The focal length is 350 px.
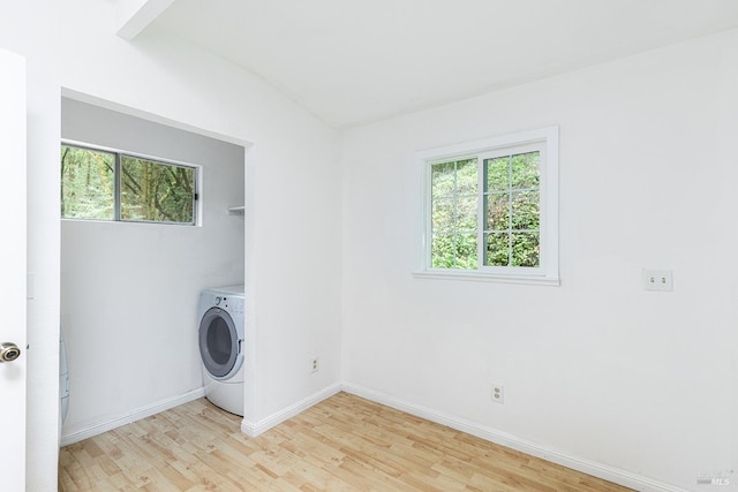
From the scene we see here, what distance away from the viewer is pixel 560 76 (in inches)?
81.5

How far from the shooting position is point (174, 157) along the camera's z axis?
2.77m

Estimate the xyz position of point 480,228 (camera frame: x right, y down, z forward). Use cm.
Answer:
(77, -12, 241)

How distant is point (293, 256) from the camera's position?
2629mm

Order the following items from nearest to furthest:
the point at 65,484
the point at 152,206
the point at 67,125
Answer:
the point at 65,484, the point at 67,125, the point at 152,206

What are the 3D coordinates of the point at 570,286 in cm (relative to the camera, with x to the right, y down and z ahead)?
(118, 24, 204)

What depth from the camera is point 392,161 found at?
277 cm

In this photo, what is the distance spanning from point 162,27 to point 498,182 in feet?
7.09

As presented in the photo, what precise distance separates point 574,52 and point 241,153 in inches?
106

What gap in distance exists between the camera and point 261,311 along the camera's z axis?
7.83 feet

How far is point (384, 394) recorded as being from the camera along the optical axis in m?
2.83

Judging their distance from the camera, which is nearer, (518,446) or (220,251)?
(518,446)

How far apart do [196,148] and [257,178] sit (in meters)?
0.96

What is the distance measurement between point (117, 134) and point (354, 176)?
1.75 m

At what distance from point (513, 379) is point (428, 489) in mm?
838

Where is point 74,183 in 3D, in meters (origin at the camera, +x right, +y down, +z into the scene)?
(-1.95, -0.41, 2.30)

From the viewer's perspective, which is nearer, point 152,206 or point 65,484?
point 65,484

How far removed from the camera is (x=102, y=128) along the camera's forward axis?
2363 millimetres

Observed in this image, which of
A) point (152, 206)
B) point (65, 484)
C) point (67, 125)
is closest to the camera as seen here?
point (65, 484)

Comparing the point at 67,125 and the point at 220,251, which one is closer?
the point at 67,125

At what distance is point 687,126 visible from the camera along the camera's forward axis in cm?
173

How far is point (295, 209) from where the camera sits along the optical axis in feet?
8.66

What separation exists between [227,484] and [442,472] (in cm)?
118
